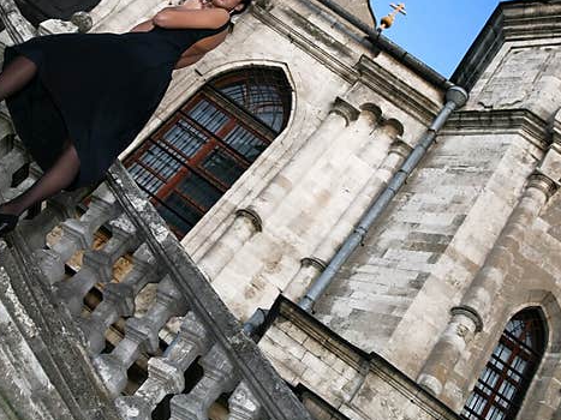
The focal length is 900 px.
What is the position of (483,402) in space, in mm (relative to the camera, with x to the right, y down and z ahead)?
(2440, 2307, 10866)

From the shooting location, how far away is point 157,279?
605 cm

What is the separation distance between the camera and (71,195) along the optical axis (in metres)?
6.09

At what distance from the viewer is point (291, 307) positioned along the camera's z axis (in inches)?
410

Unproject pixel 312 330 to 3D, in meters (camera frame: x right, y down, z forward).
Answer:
(0.37, 1.35, 10.19)

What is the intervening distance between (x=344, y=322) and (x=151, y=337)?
544 centimetres

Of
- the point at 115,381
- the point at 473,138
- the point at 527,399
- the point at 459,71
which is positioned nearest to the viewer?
the point at 115,381

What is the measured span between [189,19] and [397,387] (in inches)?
186

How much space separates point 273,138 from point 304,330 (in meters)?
4.00

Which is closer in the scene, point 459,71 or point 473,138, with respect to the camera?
point 473,138

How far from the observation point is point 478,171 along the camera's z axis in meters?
12.5

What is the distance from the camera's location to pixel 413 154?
1320 centimetres

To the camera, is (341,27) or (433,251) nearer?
(433,251)

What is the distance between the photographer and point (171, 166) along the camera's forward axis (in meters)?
12.7

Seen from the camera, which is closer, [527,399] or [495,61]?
[527,399]

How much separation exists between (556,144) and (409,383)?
4908mm

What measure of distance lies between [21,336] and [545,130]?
10024 millimetres

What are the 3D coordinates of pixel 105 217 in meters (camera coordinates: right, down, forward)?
(-1.19, 0.05, 6.20)

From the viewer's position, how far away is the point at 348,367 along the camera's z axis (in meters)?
9.93

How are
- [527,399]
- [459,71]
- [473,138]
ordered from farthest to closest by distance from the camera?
[459,71] → [473,138] → [527,399]

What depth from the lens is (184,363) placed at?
5639mm

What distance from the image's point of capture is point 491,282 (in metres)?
11.1

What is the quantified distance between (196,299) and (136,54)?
1.90m
